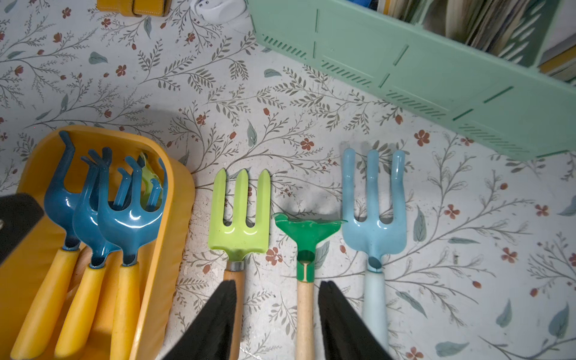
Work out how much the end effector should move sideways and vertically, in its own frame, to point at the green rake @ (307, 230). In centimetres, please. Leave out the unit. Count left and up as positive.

-2.9, -6.2

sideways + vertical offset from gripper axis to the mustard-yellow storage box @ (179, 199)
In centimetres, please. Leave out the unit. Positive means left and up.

+10.3, -2.3

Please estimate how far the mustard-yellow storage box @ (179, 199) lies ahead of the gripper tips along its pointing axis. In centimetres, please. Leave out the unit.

11.0

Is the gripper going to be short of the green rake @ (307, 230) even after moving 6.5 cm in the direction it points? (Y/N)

Y

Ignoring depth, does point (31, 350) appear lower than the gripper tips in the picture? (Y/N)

Y

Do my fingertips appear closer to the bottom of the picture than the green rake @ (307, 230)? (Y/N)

Y

